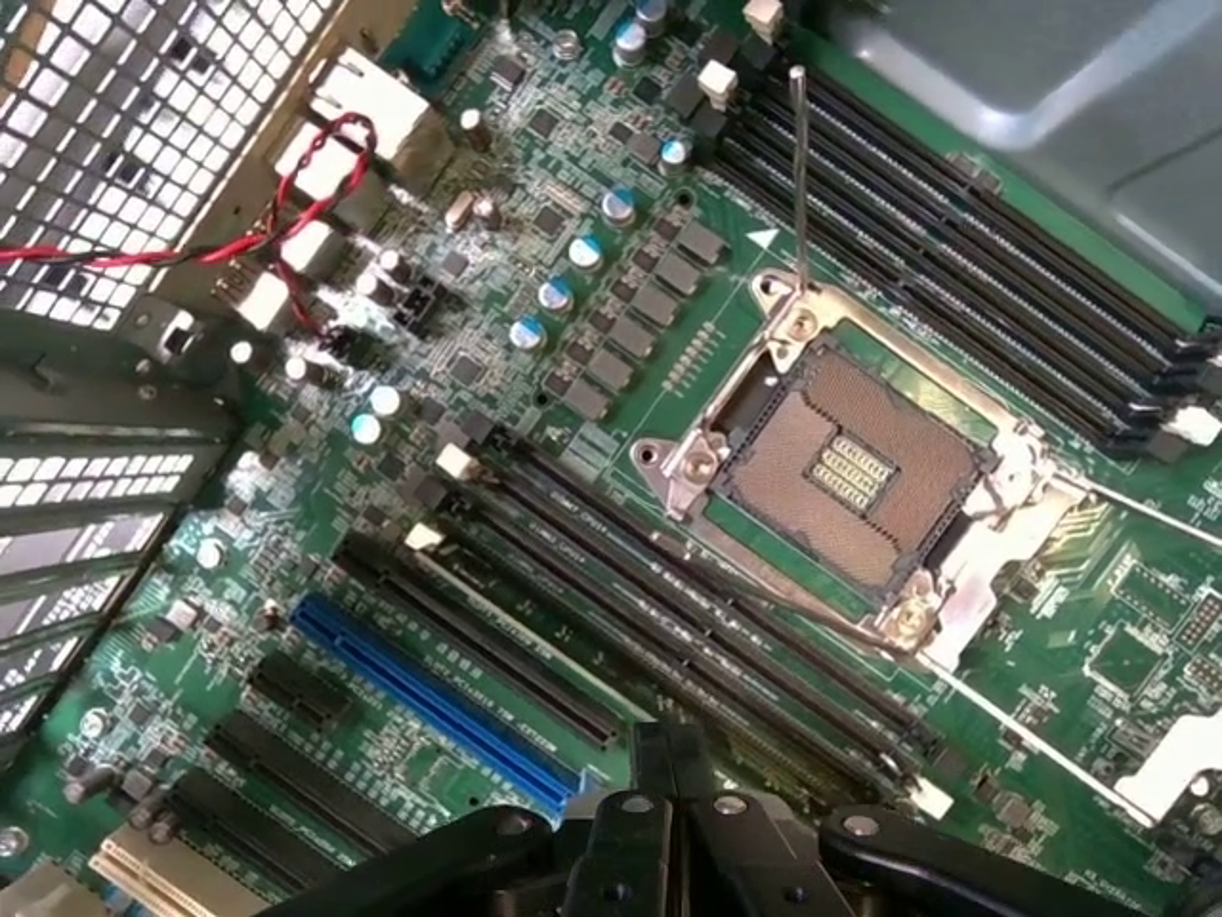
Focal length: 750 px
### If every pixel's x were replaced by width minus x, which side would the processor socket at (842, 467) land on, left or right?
Left.

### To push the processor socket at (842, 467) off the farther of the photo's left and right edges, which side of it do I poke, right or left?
Right.

